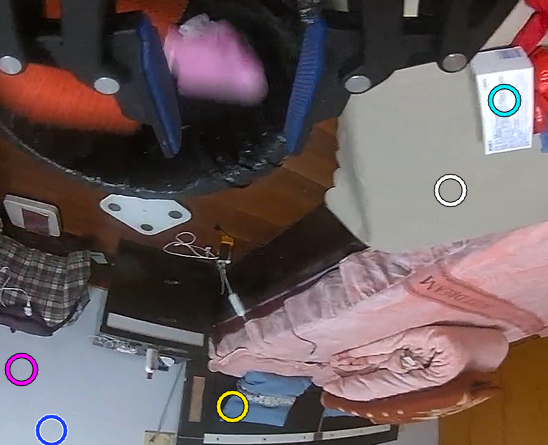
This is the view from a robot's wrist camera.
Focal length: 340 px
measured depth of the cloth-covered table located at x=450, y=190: 0.376 m
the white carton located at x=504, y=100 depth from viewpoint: 0.220 m
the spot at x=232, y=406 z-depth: 1.552 m
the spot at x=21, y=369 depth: 1.163 m
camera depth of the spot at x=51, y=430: 1.112 m
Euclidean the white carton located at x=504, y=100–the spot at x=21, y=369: 1.897 m
